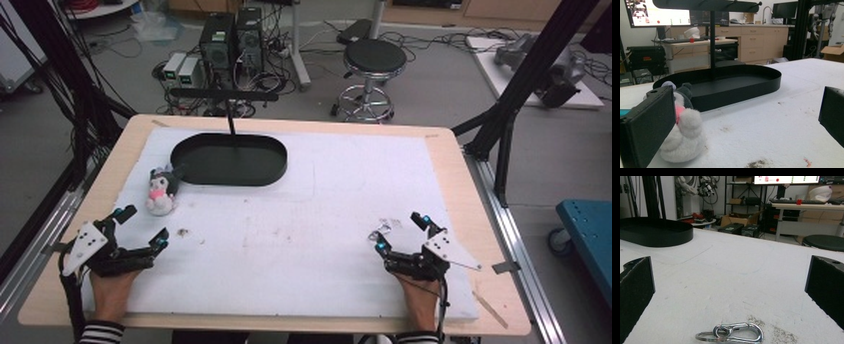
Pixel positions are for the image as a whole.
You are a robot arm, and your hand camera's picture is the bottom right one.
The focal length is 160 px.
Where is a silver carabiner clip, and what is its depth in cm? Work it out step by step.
Location: (738, 333)
Edge pixels: (700, 332), (762, 332)
Size in the image = 762 - 700 = 62 px
True size ≈ 6.0 cm
Depth = focal length × true size / size in the image = 160 × 6.0 / 62 = 15.5 cm
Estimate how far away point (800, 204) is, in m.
1.27
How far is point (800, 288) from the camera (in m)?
0.23
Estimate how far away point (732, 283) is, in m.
0.24
